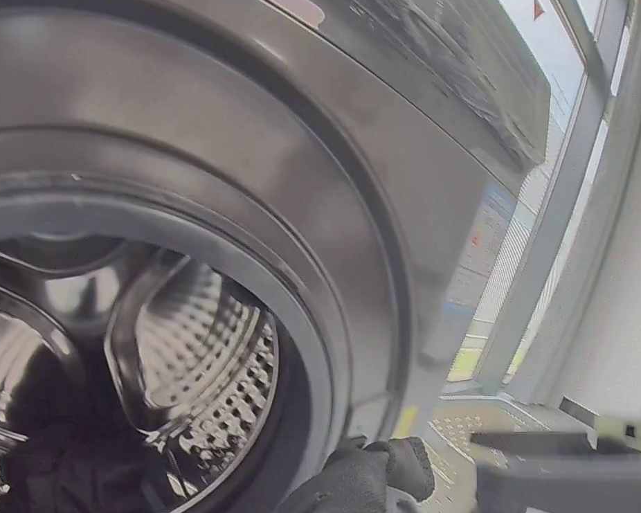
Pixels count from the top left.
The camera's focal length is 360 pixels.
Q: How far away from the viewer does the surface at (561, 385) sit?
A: about 1.819 m
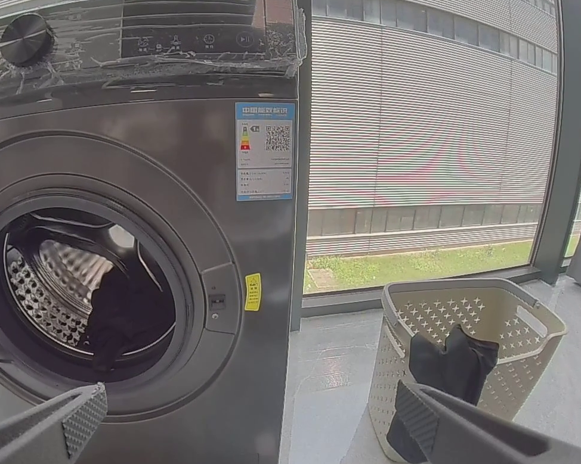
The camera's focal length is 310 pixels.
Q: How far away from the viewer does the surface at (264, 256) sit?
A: about 0.381 m
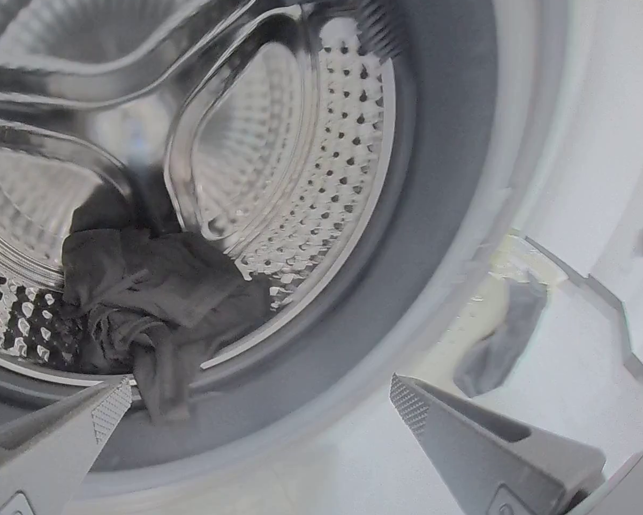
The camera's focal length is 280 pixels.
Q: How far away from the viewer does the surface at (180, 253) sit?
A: about 0.285 m
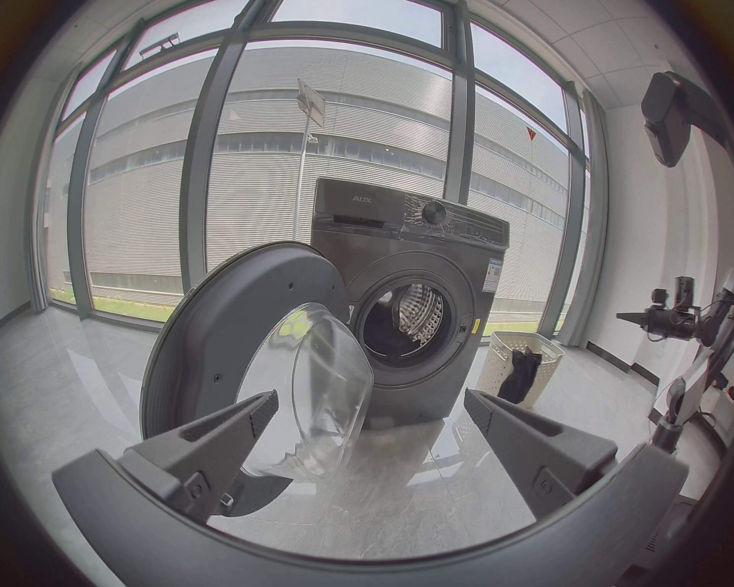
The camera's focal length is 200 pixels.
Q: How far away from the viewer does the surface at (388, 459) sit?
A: about 0.574 m
